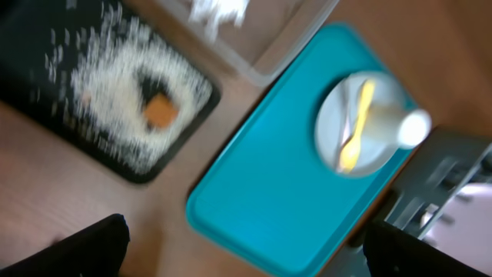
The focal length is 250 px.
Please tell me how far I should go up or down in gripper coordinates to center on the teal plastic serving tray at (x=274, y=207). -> Down by 9.3 inches
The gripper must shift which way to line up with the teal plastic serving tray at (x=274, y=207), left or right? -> Right
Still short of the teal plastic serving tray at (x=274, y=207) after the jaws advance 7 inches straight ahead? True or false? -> True
